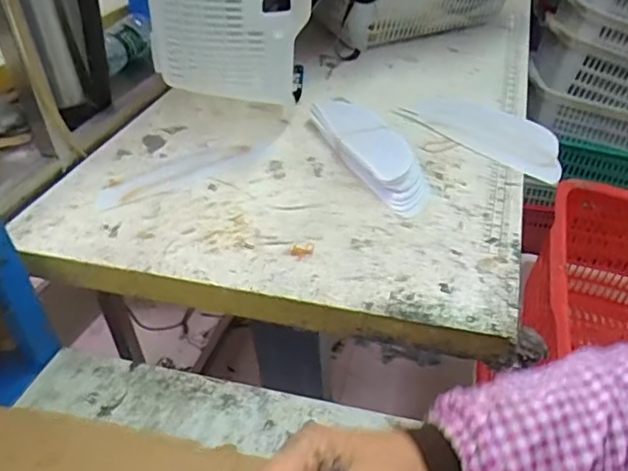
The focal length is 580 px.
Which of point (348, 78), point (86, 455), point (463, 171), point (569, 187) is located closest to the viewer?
point (86, 455)

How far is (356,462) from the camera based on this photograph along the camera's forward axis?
0.290 m

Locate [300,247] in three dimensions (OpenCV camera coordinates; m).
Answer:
(-0.013, 0.012, 0.595)

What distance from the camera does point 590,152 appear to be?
1368 millimetres

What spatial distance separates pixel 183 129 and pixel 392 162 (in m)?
0.312

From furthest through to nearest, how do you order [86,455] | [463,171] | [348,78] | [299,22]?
[348,78]
[299,22]
[463,171]
[86,455]

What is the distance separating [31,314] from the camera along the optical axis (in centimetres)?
55.6

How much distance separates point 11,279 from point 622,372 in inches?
19.48

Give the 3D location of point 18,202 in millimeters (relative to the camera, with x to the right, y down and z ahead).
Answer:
(-336, -38, 690)

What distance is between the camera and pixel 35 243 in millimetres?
628

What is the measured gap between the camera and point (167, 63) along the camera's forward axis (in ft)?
2.588

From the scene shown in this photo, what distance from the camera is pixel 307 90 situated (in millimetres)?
953

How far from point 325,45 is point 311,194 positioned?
1.626 ft

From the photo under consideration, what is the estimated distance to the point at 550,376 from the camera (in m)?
0.344

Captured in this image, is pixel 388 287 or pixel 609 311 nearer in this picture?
pixel 388 287

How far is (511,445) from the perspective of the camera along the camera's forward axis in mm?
308

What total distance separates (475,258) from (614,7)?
857 millimetres

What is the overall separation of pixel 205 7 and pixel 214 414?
0.463 metres

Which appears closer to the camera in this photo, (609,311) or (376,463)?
(376,463)

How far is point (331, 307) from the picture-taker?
531 millimetres

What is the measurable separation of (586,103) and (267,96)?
83.3 centimetres

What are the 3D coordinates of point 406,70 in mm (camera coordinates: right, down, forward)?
(157, -280, 980)

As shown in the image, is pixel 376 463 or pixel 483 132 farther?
pixel 483 132
